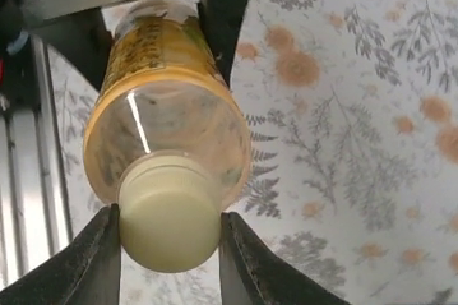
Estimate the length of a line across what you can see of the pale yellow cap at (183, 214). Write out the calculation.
Real span ≈ 2.8 cm
Edge pixels: (120, 214), (220, 214)
Span in the image = 220 - 120 = 100 px
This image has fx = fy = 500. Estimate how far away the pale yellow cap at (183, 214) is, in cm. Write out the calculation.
Distance from the camera = focal length × real span / span in the image = 500 × 2.8 / 100 = 14.0 cm
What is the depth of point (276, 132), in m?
0.497
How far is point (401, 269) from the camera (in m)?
0.438
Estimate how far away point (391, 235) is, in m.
0.451
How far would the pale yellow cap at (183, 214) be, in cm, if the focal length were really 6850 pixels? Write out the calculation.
Distance from the camera = focal length × real span / span in the image = 6850 × 2.8 / 100 = 191.8 cm
